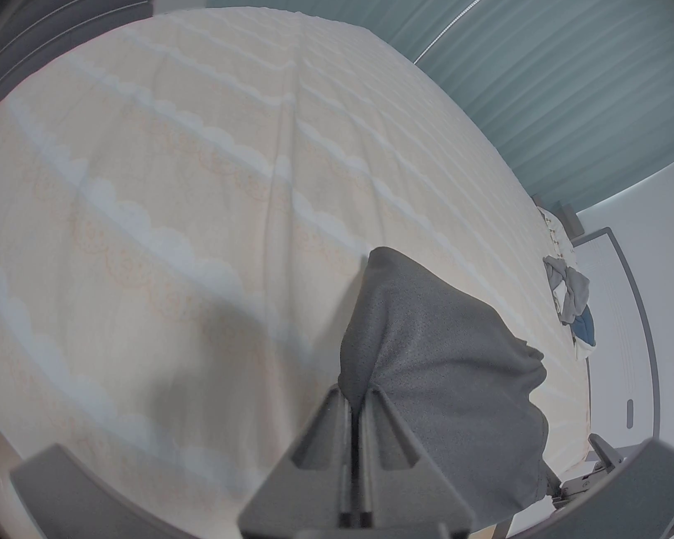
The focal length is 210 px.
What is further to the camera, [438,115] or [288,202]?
[438,115]

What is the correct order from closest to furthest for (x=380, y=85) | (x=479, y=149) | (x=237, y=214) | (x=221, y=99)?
1. (x=237, y=214)
2. (x=221, y=99)
3. (x=380, y=85)
4. (x=479, y=149)

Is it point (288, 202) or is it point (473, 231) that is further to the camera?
point (473, 231)

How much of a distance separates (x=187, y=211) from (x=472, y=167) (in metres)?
0.517

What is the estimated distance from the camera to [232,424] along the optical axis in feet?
0.248

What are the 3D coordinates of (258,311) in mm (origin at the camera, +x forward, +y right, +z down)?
(100, -38, 20)

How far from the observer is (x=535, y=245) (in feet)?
1.786

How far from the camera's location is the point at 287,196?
0.132m

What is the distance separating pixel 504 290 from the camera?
261 millimetres

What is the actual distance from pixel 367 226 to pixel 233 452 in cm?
15.9

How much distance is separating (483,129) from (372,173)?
60.59 inches

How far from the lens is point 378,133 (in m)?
0.226

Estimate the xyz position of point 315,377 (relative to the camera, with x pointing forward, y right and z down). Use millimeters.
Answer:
(101, -11, 54)

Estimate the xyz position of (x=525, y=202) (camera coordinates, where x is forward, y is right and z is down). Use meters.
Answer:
(0.764, 0.877, -0.326)

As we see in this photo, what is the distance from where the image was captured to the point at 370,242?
155 millimetres

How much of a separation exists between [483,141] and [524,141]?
77.7cm

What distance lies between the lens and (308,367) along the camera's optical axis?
101mm

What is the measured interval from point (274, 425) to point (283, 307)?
57 mm

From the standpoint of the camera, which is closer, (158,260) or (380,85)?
(158,260)

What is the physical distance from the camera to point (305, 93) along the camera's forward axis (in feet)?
0.624

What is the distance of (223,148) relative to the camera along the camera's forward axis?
12.2 centimetres

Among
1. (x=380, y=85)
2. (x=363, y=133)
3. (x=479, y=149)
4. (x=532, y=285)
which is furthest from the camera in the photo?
(x=479, y=149)

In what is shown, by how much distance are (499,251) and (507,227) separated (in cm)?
14.6
